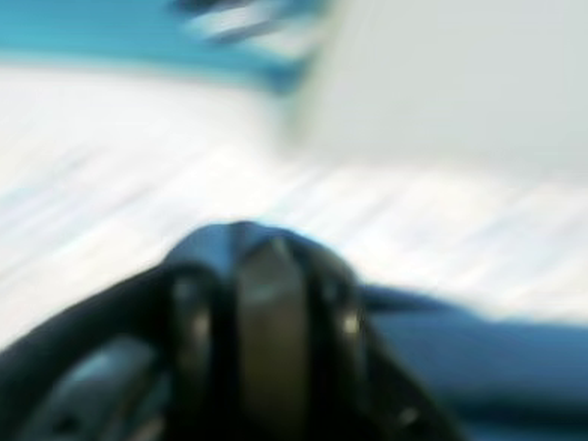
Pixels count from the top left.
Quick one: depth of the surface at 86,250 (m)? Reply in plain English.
About 0.689 m from the camera.
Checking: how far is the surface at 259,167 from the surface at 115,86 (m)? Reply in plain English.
0.202 m
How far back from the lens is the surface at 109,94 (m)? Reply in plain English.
0.916 m.
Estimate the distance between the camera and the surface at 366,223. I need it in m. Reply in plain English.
Somewhere near 0.817 m.
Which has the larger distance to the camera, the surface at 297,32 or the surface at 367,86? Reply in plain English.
The surface at 297,32 sits farther back.
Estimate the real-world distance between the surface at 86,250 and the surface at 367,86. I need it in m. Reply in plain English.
About 0.336 m apart.
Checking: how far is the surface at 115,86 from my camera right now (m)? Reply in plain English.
0.930 m, roughly.
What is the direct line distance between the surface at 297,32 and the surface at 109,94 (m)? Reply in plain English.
That's roughly 0.320 m.
